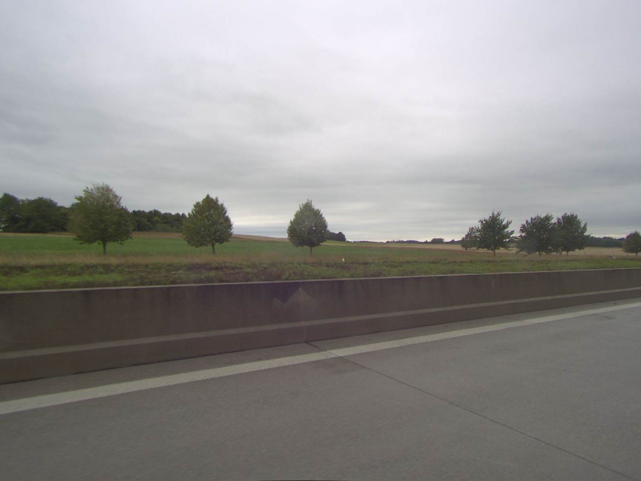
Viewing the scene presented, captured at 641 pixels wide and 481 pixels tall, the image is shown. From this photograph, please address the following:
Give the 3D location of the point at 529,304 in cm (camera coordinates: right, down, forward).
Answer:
(503, 147, 971)

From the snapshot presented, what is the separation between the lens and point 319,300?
20.7ft

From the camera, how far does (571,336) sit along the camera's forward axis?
6.60 m

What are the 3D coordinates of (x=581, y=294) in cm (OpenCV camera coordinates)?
(714, 141, 1109)

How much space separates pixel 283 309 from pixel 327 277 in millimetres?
1025

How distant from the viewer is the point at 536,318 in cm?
832

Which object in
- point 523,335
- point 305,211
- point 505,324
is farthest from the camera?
point 305,211

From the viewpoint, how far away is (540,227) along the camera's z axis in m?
72.1

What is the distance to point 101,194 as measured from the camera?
3270cm

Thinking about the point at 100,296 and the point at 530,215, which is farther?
the point at 530,215

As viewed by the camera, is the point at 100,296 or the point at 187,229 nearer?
the point at 100,296

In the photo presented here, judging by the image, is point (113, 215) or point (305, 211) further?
point (305, 211)

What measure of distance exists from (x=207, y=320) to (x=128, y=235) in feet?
108

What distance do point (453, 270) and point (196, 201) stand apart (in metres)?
33.7

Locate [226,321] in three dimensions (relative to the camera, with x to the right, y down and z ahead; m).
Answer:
(-1.30, 1.08, 5.40)

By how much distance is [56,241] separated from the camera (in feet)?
190

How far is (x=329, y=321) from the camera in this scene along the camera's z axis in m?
6.32

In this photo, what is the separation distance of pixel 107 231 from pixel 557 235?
68.9m

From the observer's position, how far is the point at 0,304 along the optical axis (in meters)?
4.01

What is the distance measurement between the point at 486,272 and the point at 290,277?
196 inches

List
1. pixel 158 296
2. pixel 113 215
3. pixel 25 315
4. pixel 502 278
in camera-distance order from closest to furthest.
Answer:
1. pixel 25 315
2. pixel 158 296
3. pixel 502 278
4. pixel 113 215

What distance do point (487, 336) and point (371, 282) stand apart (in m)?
2.06

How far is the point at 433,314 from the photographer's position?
7691 mm
